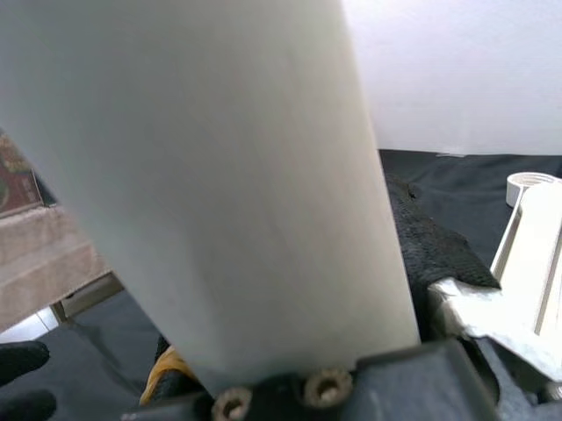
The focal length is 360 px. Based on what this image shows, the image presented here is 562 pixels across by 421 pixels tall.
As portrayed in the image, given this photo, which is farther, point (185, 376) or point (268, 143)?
point (185, 376)

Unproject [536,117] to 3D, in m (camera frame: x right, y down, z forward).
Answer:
(0.422, -0.147, 0.587)

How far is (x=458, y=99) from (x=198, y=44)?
0.717 m

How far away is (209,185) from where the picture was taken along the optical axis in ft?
0.153

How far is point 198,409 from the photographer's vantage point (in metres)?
0.066

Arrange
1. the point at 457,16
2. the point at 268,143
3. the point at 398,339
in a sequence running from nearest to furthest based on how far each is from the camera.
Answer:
the point at 268,143 < the point at 398,339 < the point at 457,16

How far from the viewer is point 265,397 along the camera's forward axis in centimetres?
6.2

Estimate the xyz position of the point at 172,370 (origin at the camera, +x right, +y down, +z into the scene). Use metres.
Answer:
(-0.024, 0.036, 0.077)

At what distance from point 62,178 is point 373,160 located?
0.158 feet

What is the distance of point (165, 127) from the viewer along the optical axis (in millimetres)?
43

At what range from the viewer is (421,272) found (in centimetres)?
7.2

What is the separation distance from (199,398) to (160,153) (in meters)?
0.049

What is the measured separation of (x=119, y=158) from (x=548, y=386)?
0.079m

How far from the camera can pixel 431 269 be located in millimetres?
72

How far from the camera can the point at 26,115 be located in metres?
0.046

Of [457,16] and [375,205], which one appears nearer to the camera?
[375,205]

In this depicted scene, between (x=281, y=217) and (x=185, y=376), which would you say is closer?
(x=281, y=217)

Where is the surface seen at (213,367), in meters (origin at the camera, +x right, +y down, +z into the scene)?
(-0.013, 0.031, 0.067)

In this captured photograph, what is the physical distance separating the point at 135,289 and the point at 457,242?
6.3cm

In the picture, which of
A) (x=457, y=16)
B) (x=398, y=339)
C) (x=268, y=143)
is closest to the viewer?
(x=268, y=143)

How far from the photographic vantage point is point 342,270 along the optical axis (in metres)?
0.060

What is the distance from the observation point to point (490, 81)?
60.5 centimetres
